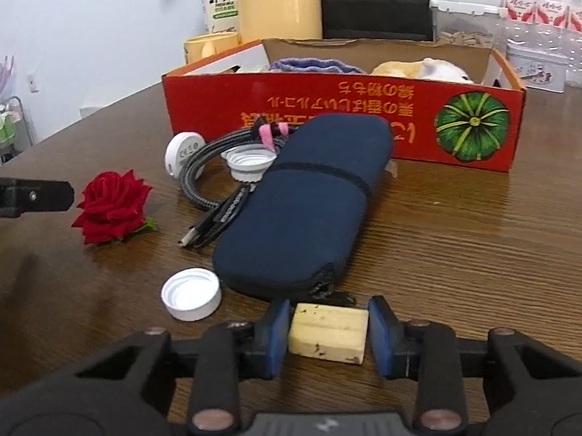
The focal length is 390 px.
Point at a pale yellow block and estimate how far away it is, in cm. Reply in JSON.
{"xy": [327, 332], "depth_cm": 13.4}
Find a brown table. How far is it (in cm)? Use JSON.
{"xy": [563, 255], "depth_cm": 20.7}
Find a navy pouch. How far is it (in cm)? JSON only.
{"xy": [308, 203], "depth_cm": 19.8}
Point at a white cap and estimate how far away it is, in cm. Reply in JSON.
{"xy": [191, 293], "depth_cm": 18.3}
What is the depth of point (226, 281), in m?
0.185
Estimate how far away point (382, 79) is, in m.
0.284
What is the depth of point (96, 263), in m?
0.218
